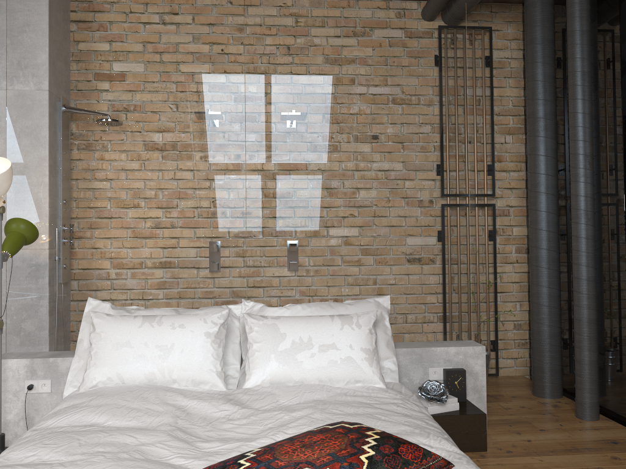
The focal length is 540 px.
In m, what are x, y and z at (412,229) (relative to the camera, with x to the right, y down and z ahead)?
(0.62, -0.03, 3.40)

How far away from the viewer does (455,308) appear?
3.42 meters

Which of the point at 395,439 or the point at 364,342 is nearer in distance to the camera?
the point at 395,439

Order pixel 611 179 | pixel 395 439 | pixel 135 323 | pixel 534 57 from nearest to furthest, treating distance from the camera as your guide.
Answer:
pixel 395 439, pixel 135 323, pixel 611 179, pixel 534 57

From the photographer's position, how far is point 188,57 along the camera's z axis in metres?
3.31

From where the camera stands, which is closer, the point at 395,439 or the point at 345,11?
the point at 395,439

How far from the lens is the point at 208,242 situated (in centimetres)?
330

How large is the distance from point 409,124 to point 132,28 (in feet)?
5.90

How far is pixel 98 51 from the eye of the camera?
3.27 m

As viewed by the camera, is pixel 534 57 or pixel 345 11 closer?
pixel 345 11

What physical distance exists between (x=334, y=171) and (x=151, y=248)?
1214 millimetres

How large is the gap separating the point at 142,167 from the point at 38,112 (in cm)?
69

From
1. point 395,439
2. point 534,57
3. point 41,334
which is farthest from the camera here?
point 534,57

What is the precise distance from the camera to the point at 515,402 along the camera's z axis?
3.75 m

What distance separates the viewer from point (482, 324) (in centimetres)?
442

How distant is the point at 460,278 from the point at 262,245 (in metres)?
1.26

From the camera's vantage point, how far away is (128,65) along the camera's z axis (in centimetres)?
328

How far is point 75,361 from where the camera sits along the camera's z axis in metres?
2.82

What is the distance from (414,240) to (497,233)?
1.46 metres

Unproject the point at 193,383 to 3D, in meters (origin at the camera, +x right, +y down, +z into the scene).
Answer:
(-0.59, 0.73, 2.66)

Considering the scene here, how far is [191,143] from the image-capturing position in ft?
10.8

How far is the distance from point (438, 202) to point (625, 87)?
1.31 meters

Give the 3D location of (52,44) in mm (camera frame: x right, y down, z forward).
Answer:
(-1563, -1138, 3249)
